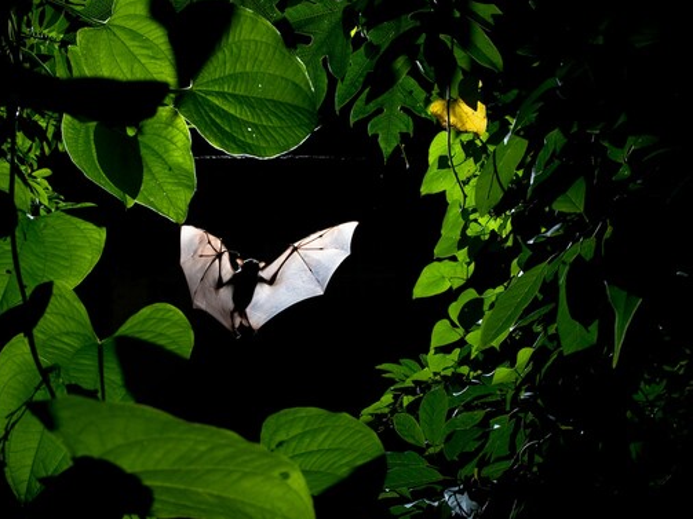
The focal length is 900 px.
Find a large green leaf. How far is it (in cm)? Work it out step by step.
Location: (28, 387)
Edges: (14, 492), (61, 288)
Size in pixels = √((61 − 14)² + (492 − 288)²) = 209 px
Actual size ≈ 16.0 cm
Distance from the camera = focal length × actual size ÷ size in pixels = 900 × 16.0 ÷ 209 = 68.9 cm
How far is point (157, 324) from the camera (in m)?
0.709
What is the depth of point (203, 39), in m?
0.715
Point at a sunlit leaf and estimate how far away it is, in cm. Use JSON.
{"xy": [33, 247], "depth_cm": 74.4}
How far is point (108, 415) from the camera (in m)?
0.588
